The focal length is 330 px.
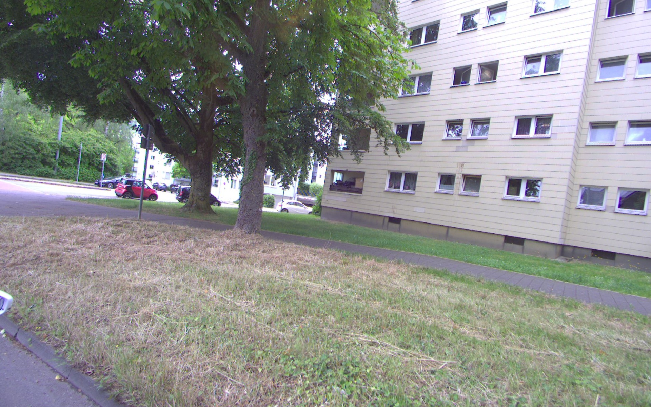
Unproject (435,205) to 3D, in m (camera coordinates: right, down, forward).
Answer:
(5.60, -0.38, 17.28)

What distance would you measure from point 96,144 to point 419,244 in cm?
4174

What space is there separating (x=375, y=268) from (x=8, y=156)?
4144cm

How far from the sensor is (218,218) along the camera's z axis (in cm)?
1405

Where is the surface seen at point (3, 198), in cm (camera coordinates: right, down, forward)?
(-1353, -58, 1400)

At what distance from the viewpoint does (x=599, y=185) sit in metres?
14.1

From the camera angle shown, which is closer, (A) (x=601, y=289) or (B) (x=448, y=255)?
(A) (x=601, y=289)

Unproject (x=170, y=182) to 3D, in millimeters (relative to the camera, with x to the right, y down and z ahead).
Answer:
(-33825, -6166, 72348)

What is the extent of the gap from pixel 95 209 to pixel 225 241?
385 inches

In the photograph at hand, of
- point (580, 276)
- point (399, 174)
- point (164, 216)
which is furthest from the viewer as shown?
point (399, 174)

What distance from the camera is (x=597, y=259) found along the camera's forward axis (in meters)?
14.0

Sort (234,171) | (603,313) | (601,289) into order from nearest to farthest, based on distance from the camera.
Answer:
(603,313)
(601,289)
(234,171)

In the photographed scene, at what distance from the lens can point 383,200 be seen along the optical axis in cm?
1942

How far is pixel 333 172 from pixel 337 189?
1225 millimetres

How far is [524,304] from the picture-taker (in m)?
5.31

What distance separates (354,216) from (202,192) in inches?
365

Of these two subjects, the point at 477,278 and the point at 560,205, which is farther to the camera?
the point at 560,205

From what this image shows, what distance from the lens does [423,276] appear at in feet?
21.4

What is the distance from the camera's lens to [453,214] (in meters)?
16.6

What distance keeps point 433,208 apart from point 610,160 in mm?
7382

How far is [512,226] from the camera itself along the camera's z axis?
14821 mm

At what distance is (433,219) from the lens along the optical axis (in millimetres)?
17291

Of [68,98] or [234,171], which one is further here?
[234,171]
